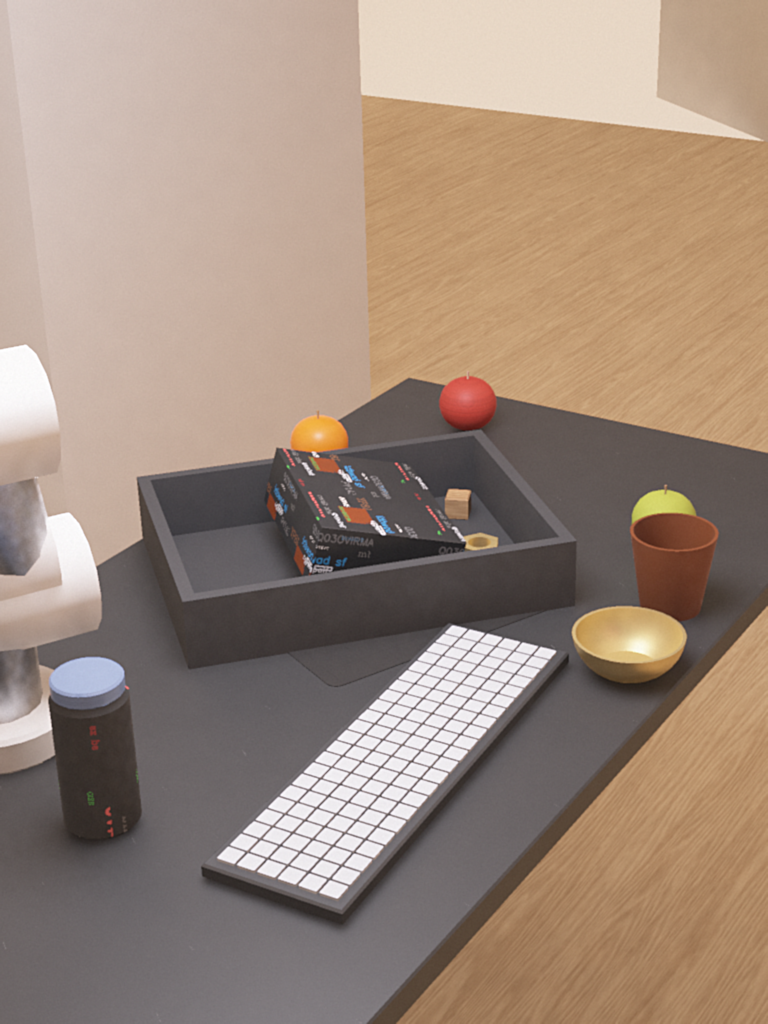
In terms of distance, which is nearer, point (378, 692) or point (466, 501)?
point (378, 692)

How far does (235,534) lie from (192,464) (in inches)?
38.41

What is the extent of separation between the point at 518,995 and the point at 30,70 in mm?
1399

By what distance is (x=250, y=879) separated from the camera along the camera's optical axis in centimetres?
134.7

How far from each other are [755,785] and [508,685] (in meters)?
1.109

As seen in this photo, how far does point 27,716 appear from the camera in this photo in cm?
153.2

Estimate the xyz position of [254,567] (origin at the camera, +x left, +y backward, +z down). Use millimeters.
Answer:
(139, -1847, 60)

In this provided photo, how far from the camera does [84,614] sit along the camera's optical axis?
4.942ft

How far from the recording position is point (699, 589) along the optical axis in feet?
5.618

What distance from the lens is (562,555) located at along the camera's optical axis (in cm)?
172.9

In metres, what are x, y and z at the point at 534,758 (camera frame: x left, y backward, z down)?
(-0.133, -1.514, 0.217)

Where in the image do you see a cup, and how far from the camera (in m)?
(673, 570), 1.688 m

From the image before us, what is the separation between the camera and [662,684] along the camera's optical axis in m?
1.618

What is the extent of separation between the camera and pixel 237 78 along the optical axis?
2.755 meters

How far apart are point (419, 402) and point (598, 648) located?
68.1cm

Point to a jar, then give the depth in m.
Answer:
(94, 748), 1.378 m

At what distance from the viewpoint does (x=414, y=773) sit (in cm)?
146.6

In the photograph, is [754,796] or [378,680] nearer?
[378,680]

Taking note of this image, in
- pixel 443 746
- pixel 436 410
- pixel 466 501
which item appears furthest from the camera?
pixel 436 410
